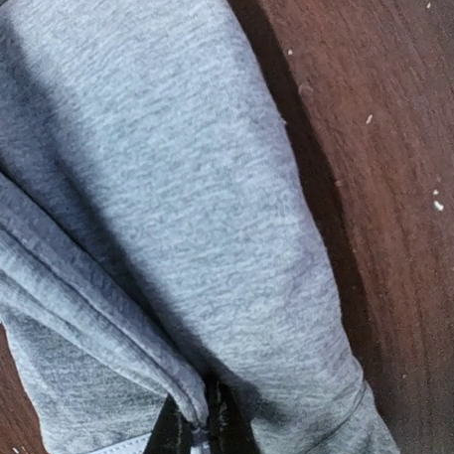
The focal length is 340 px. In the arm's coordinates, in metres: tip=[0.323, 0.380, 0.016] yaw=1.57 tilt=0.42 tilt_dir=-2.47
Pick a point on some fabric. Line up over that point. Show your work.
Fabric: pixel (87, 152)
Where the gripper would land: (205, 390)
Offset right in the image ≈ -0.028 m
Offset up in the image ≈ 0.074 m
Image right, in the arm's axes = (cos(yaw), sin(yaw)) = (cos(1.57), sin(1.57)) = (0.001, 1.000)
Image up, in the arm's axes = (-sin(yaw), cos(yaw)) = (-1.000, 0.001)
Move = offset right × image right + offset up × image up = -0.028 × (0.001, 1.000) + 0.074 × (-1.000, 0.001) = (-0.074, -0.028) m
Target = tip + move = (0.323, 0.380) + (-0.074, -0.028) = (0.249, 0.352) m
Distance to move = √((-0.074)² + (-0.028)²) = 0.079 m
Lined up before the move (within 0.02 m)? 0.079 ≥ 0.02, so no
